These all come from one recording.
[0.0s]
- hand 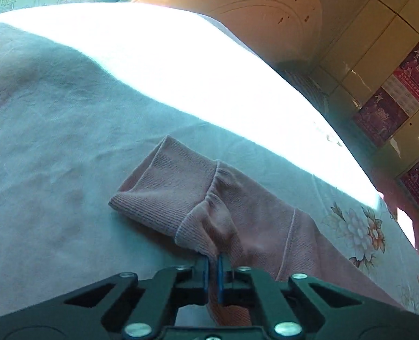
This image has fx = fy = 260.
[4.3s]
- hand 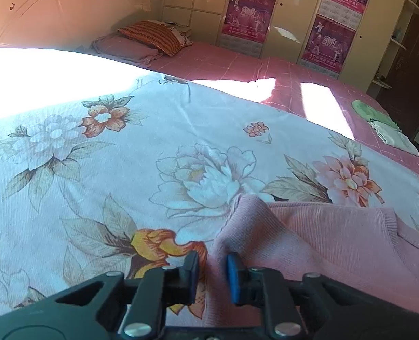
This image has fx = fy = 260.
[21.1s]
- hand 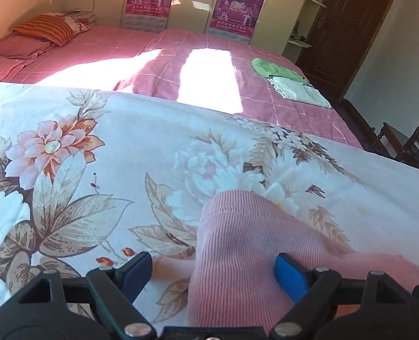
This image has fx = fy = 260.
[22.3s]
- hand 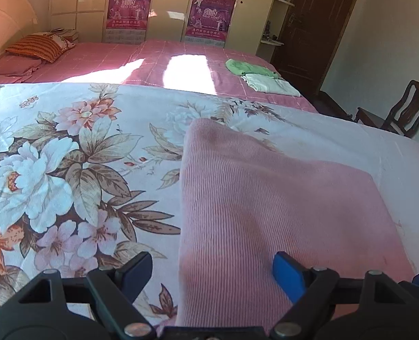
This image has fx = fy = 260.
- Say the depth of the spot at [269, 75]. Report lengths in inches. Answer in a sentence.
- The camera is separated from the spot at [269, 75] by 55.9 inches.
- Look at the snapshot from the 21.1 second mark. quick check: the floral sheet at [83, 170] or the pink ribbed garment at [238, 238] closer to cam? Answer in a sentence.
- In the comparison between the floral sheet at [83, 170] and the pink ribbed garment at [238, 238], the closer to the camera is the pink ribbed garment.
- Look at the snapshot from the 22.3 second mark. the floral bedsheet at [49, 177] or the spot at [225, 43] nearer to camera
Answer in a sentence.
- From the camera's viewpoint, the closer of the floral bedsheet at [49, 177] and the spot at [225, 43] is the floral bedsheet at [49, 177].
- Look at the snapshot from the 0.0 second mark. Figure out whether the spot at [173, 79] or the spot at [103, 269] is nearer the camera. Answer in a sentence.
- Of the two, the spot at [103, 269] and the spot at [173, 79], the one nearest the camera is the spot at [103, 269].
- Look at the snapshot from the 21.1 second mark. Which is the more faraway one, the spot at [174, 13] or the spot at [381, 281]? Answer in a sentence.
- Given the spot at [174, 13] and the spot at [381, 281], the farther one from the lens is the spot at [174, 13].
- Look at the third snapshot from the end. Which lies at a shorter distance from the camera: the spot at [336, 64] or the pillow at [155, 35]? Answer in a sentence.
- Comparing how far the spot at [336, 64] and the pillow at [155, 35] are from the camera, the nearer is the pillow at [155, 35].
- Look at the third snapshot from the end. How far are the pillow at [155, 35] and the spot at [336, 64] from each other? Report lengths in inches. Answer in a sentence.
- The pillow at [155, 35] and the spot at [336, 64] are 64.9 inches apart.
